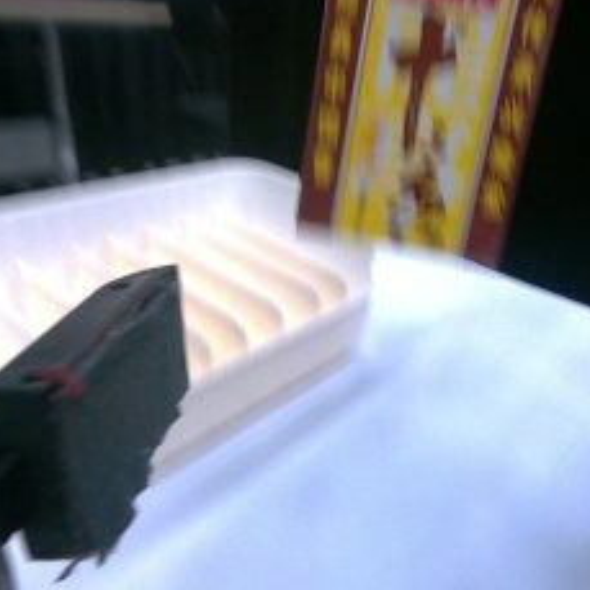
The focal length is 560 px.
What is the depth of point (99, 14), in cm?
125.3
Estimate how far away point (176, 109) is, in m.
1.856
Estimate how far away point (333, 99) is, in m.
0.151
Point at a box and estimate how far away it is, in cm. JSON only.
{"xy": [434, 47], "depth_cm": 14.3}
